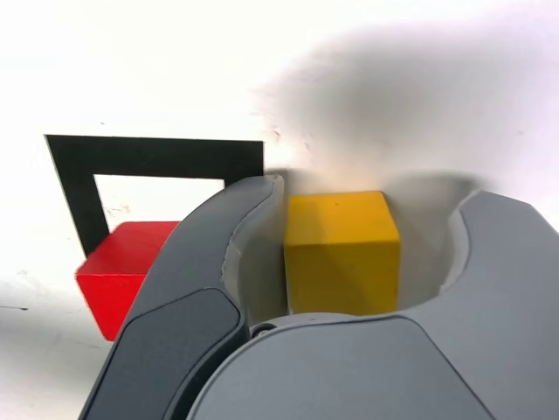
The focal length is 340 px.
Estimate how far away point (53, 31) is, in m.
0.127
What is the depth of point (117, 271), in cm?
13.6
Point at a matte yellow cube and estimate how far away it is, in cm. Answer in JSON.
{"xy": [342, 238], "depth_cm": 12.1}
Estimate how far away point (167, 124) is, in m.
0.141
